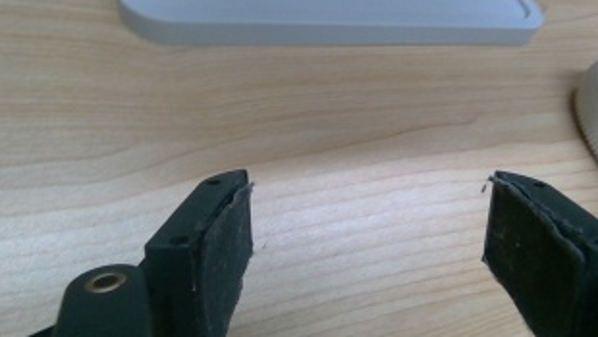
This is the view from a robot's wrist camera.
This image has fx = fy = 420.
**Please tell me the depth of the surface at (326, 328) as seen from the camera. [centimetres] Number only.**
13.5

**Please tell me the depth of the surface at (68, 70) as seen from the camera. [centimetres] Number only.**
16.8

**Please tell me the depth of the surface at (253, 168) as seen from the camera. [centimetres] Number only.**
16.2

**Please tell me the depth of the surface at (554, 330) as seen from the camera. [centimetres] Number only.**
6.8

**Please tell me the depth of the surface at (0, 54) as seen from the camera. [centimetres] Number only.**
16.6

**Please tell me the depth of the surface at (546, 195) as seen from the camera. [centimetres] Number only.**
7.8

